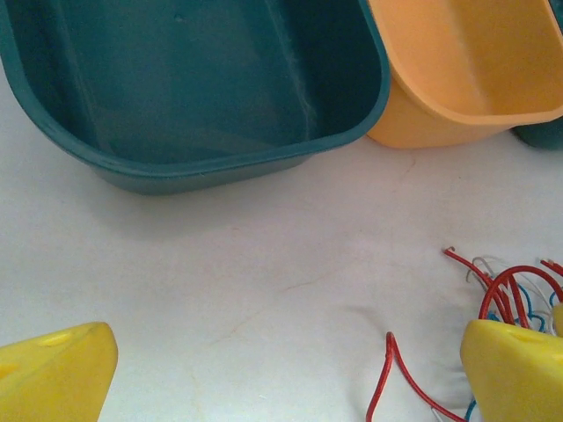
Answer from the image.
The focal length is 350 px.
Query: Nudging the orange bin at pixel (478,63) so it sits nearer the image's vertical centre line means moving it which way, left or right?
Result: left
Query: With pixel columns counted from the left edge, is the centre column minus the teal bin at pixel (177,96)'s column negative or positive?
Result: positive
